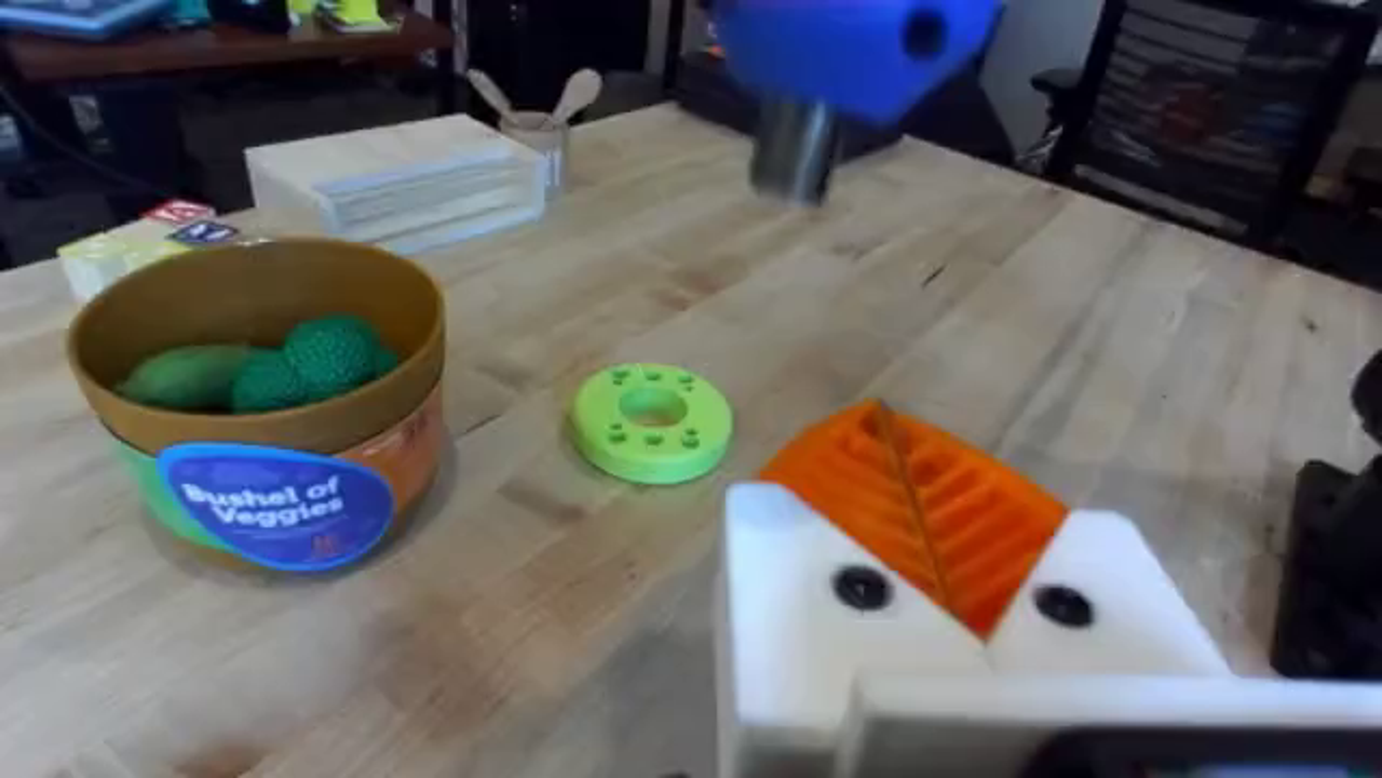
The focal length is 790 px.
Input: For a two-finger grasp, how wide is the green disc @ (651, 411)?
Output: 3.4 in
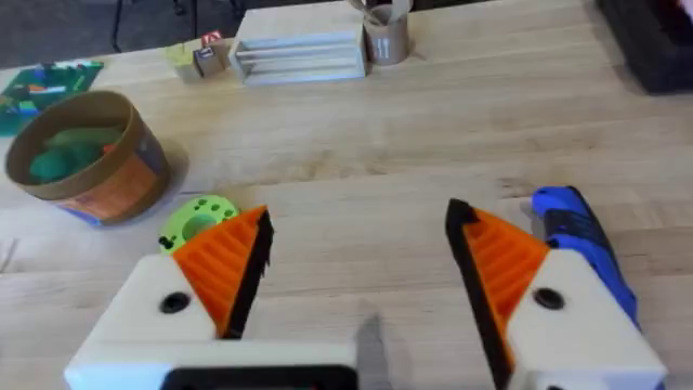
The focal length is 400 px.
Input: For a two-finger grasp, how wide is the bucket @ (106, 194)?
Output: 6.3 in
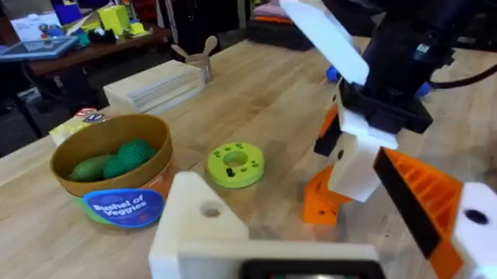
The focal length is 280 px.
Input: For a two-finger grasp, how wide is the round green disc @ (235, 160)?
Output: 3.3 in
